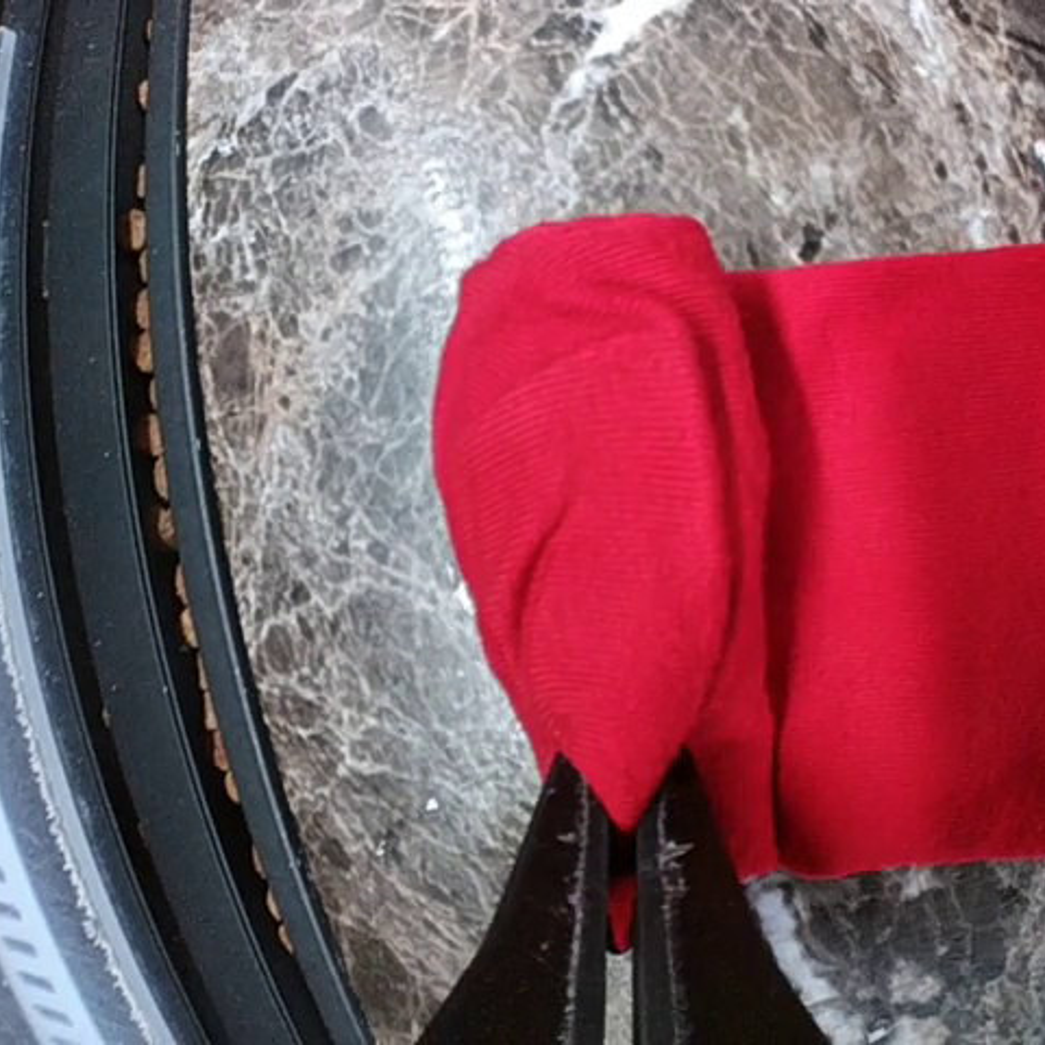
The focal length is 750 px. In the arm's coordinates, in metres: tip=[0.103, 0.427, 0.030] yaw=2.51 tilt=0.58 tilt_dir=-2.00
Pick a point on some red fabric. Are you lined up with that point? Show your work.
Red fabric: at (878, 534)
Going straight down, the gripper lands at: (645, 734)
Error right in the image ~ 0.029 m
Error up in the image ~ 0.028 m
Image right, in the arm's axes = (cos(yaw), sin(yaw)) = (cos(2.51), sin(2.51)) = (-0.807, 0.590)
Image up, in the arm's axes = (-sin(yaw), cos(yaw)) = (-0.590, -0.807)
Move = error right * image right + error up * image up = 0.029 * (-0.807, 0.590) + 0.028 * (-0.590, -0.807) = (-0.040, -0.005) m
New position = tip + move = (0.103, 0.427) + (-0.040, -0.005) = (0.063, 0.422) m
Distance to move = sqrt((-0.040)**2 + (-0.005)**2) = 0.040 m
Lined up (within 0.02 m)? 0.040 >= 0.02, so no
